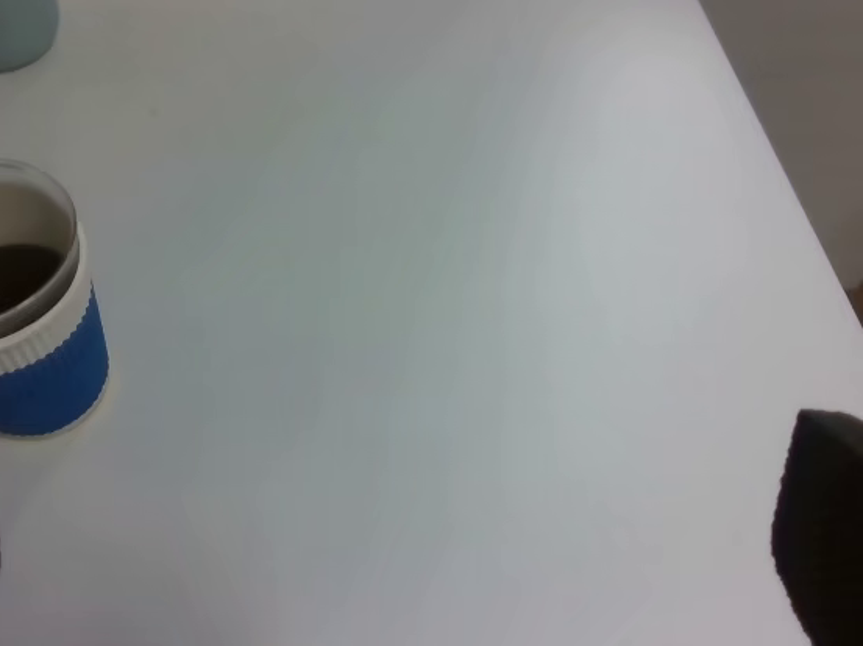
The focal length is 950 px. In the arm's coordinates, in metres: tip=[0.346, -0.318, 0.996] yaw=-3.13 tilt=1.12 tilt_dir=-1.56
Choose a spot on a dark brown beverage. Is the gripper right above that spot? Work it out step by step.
Dark brown beverage: pixel (5, 275)
Spot straight below the gripper: below the image
Gap right in the image: about -0.121 m
Gap up in the image: about 0.168 m
Image right, in the arm's axes = (cos(yaw), sin(yaw)) = (cos(-3.13), sin(-3.13)) = (-1.000, -0.012)
Image up, in the arm's axes = (-sin(yaw), cos(yaw)) = (0.012, -1.000)
Move = gap right * image right + gap up * image up = -0.121 * (-1.000, -0.012) + 0.168 * (0.012, -1.000) = (0.123, -0.167) m
Goal = tip + move = (0.346, -0.318) + (0.123, -0.167) = (0.469, -0.485) m
Length of the move = sqrt(0.123^2 + (-0.167)^2) = 0.207 m
Lined up (within 0.02 m)? 0.207 >= 0.02, so no
